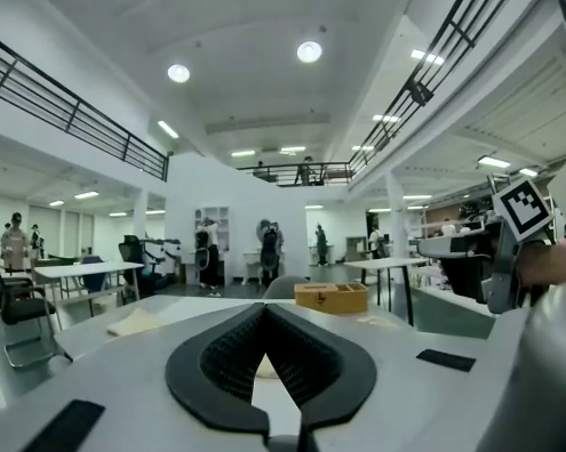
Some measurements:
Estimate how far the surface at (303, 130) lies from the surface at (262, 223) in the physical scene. Somewhere around 5.45 meters.
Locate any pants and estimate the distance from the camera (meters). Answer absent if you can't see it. (135, 323), 0.46 meters
